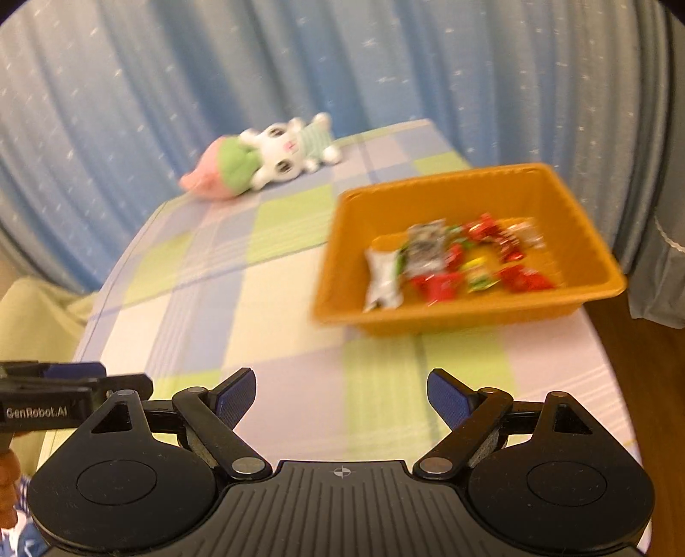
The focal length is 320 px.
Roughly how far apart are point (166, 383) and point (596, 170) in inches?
53.15

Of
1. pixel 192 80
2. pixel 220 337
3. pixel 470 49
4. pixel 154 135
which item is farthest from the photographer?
pixel 154 135

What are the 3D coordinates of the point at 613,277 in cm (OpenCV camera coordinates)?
(22.2, -1.6, 19.1)

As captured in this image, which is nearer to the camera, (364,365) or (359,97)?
(364,365)

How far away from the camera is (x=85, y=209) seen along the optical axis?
892mm

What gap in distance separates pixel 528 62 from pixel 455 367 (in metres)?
0.787

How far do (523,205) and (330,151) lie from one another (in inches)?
15.50

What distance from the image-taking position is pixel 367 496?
49 mm

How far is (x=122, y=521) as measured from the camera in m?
0.034

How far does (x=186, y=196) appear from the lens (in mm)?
782

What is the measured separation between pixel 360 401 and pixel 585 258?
24.9 centimetres

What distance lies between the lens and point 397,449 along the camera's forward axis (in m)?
0.233

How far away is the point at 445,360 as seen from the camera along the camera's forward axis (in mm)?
272

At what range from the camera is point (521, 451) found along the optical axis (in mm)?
56

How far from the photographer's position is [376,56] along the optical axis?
59.8 cm

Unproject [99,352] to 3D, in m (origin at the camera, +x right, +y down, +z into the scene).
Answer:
(-0.433, 0.099, 0.449)

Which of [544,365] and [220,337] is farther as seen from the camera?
[220,337]

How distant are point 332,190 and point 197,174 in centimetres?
28.1

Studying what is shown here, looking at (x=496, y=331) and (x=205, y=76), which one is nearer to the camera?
(x=496, y=331)

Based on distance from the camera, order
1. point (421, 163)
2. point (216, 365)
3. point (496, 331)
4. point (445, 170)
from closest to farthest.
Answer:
point (496, 331), point (216, 365), point (445, 170), point (421, 163)

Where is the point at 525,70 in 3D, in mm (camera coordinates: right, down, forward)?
(460, -566, 550)

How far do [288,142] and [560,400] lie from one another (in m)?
0.613

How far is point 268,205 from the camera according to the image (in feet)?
1.872
